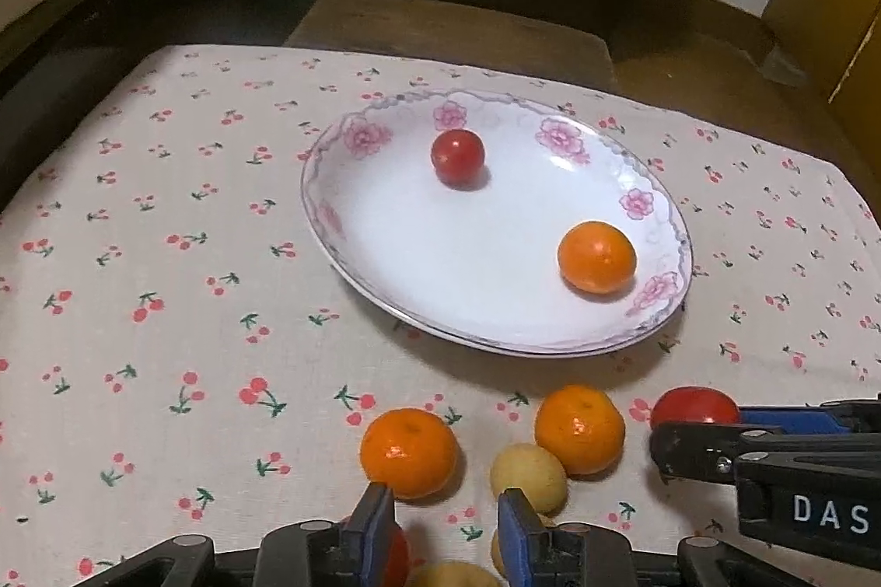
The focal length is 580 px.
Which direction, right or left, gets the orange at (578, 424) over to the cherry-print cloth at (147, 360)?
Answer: left
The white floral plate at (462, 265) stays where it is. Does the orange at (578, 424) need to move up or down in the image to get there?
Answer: up
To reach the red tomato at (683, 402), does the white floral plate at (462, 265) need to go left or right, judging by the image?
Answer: right
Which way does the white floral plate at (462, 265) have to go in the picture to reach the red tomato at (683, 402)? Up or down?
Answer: down
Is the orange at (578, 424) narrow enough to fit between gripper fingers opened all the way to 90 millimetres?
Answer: yes
